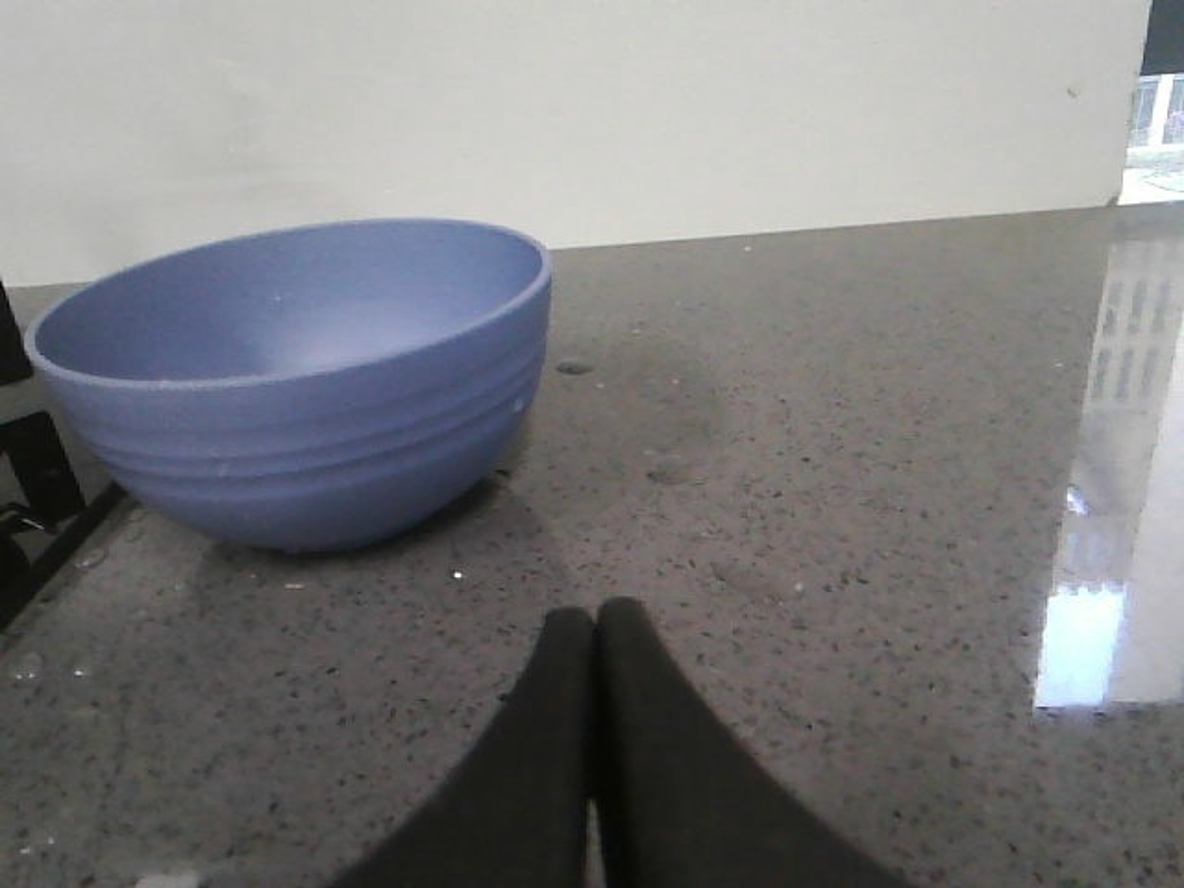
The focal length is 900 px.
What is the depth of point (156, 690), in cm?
22.5
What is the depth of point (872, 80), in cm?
52.6
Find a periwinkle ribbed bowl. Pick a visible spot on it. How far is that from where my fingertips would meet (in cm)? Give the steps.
Where the fingertips would meet: at (604, 670), depth ≈ 11.7 cm
Periwinkle ribbed bowl: at (298, 380), depth ≈ 20.5 cm
Ahead = object depth - fingertip depth = 20.5 - 11.7 = 8.8 cm
Right of the fingertips ≈ -6.9 cm
Down from the fingertips ≈ -4.2 cm
Total distance = √(ahead² + right² + down²) = √(8.8² + (-6.9)² + (-4.2)²) = 11.9 cm
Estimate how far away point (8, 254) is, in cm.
57.4
